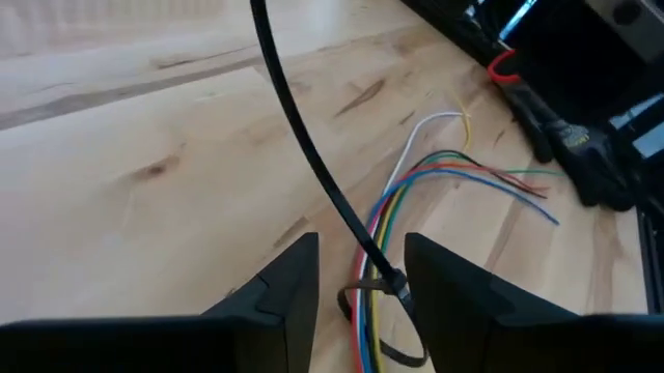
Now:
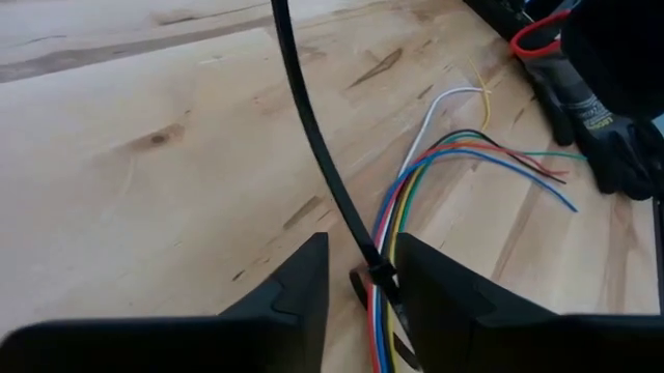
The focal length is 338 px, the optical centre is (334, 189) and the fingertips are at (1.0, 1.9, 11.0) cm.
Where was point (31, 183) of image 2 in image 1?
[39, 213]
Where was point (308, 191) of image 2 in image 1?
[296, 212]
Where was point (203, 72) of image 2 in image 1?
[198, 108]
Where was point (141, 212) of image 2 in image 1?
[141, 236]
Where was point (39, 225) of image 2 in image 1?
[46, 249]
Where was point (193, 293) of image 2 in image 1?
[189, 307]
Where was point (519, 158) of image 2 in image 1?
[500, 175]
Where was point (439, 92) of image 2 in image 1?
[421, 118]
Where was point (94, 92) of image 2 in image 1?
[99, 130]
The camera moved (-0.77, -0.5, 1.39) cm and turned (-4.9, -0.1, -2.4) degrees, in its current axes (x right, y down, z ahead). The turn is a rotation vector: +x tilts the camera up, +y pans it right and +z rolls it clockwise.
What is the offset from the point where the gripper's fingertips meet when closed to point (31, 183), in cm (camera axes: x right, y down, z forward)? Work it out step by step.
Match in image 1: (39, 213)
Lens distortion: small, but the parallax is too slight for a reliable depth
Estimated depth ≈ 12.2 cm
Right of the camera ≈ -11.1 cm
Down from the camera ≈ -0.2 cm
From the fingertips = (right, down, depth) - fingertips = (-11.1, -0.2, 12.2) - (1.0, 1.9, 11.0) = (-12.1, -2.1, 1.2) cm
Between the fingers? no
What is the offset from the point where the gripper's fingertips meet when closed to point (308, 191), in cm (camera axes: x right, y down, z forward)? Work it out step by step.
Match in image 1: (296, 212)
Lens distortion: small
Corrected for the turn = (296, 212) rotated by (4.9, 0.1, 2.4) degrees = (296, 181)
Parallax in x = 296 - 308 = -12 px
Pixels from centre = 296 - 334 = -38 px
Depth = (focal length · move right - pixels from centre · move ahead) / parallax = (338 · (-0.77) - (-38) · 1.39) / (-12) = (-260.26 - (-52.82)) / (-12) = -207.44 / (-12) = 17.3 cm
Right of the camera = (x - centre x) · depth / focal length = (308 - 334) · 17.3 / 338 = -1.3 cm
Down from the camera = (y - centre y) · depth / focal length = (191 - 189) · 17.3 / 338 = 0.1 cm
From the fingertips = (right, down, depth) - fingertips = (-1.3, 0.1, 17.3) - (1.0, 1.9, 11.0) = (-2.3, -1.8, 6.3) cm
Between the fingers? no
